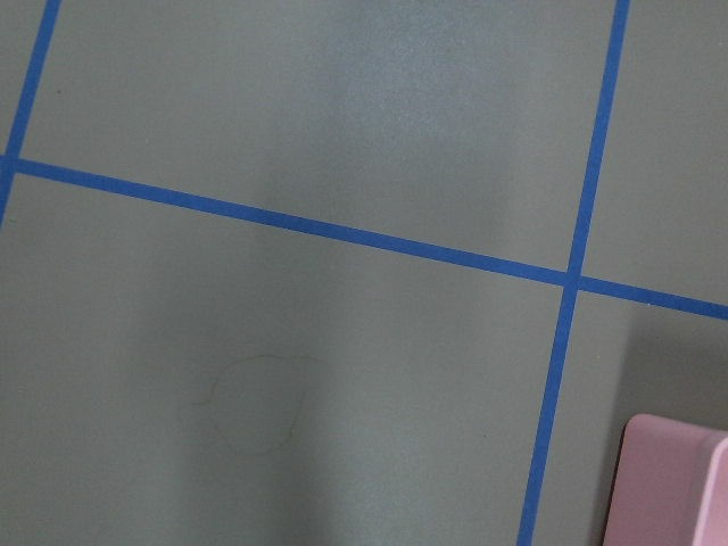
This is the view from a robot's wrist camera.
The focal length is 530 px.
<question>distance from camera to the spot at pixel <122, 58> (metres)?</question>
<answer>0.368 metres</answer>
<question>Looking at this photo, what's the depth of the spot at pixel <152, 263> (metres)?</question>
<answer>0.360 metres</answer>
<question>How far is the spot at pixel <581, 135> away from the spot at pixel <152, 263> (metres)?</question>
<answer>0.313 metres</answer>
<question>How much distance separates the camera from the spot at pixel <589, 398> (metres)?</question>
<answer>0.362 metres</answer>
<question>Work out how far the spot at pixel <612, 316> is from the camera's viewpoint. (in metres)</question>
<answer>0.366 metres</answer>
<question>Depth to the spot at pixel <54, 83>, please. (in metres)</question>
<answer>0.366 metres</answer>
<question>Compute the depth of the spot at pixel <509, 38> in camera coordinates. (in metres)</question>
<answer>0.376 metres</answer>
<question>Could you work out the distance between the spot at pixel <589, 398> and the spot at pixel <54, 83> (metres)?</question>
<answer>0.432 metres</answer>
